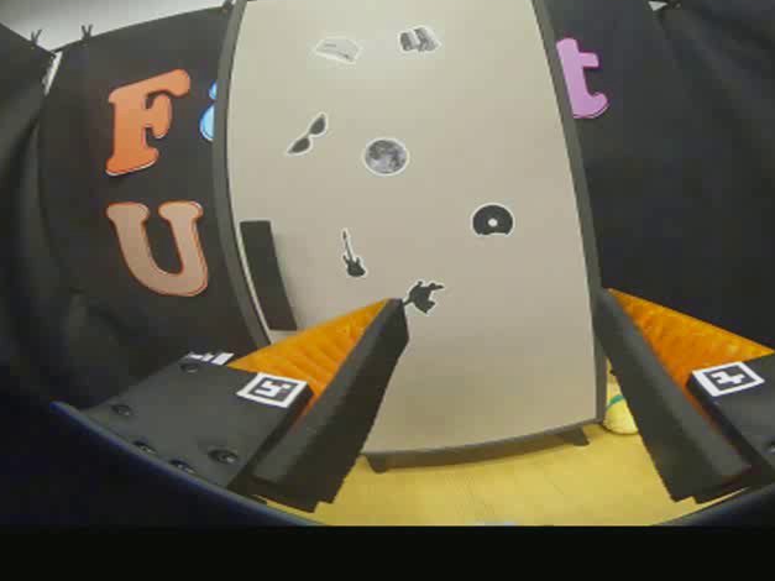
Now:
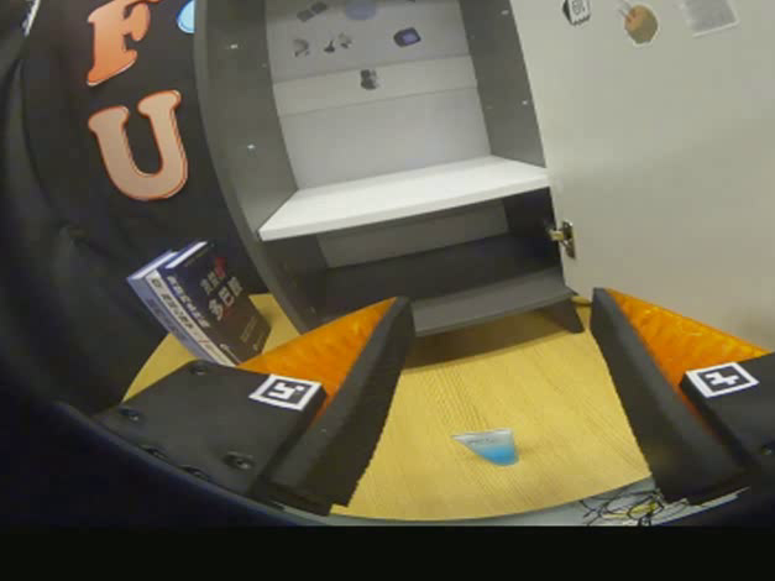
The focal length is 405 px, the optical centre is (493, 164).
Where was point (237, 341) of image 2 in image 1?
hidden
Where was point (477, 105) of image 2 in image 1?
hidden
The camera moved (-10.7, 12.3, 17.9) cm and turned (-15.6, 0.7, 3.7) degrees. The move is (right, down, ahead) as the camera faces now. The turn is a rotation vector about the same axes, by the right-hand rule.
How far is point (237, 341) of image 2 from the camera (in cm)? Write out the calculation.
In image 1: hidden, so can't triangulate
Depth: about 52.2 cm
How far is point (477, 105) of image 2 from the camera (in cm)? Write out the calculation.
In image 1: hidden, so can't triangulate
Depth: about 80.0 cm
